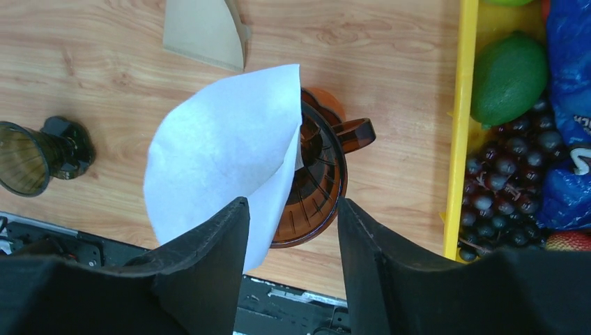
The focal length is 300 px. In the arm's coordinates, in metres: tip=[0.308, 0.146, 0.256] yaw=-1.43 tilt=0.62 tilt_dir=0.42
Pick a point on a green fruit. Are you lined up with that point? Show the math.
Green fruit: pixel (511, 59)
Where the gripper would land if it went straight down: (283, 197)
Gap right in the image ~ 0.169 m
Gap up in the image ~ 0.073 m
Image right, in the arm's axes = (cos(yaw), sin(yaw)) = (cos(-1.43), sin(-1.43)) = (0.140, -0.990)
Image up, in the arm's axes = (-sin(yaw), cos(yaw)) = (0.990, 0.140)
Move = gap right * image right + gap up * image up = 0.169 * (0.140, -0.990) + 0.073 * (0.990, 0.140) = (0.096, -0.157) m
Target = tip + move = (0.308, 0.146) + (0.096, -0.157) = (0.404, -0.011) m
Length of the move = sqrt(0.096**2 + (-0.157)**2) = 0.184 m
Lined up (within 0.02 m)? 0.184 >= 0.02, so no
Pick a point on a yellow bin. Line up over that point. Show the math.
Yellow bin: pixel (489, 21)
Where the gripper would land if it went straight down: (283, 197)
Gap right in the image ~ 0.165 m
Gap up in the image ~ 0.113 m
Image right, in the arm's axes = (cos(yaw), sin(yaw)) = (cos(-1.43), sin(-1.43)) = (0.140, -0.990)
Image up, in the arm's axes = (-sin(yaw), cos(yaw)) = (0.990, 0.140)
Move = gap right * image right + gap up * image up = 0.165 * (0.140, -0.990) + 0.113 * (0.990, 0.140) = (0.135, -0.148) m
Target = tip + move = (0.308, 0.146) + (0.135, -0.148) = (0.443, -0.002) m
Length of the move = sqrt(0.135**2 + (-0.148)**2) = 0.200 m
Lined up already (within 0.02 m)? 0.200 >= 0.02, so no
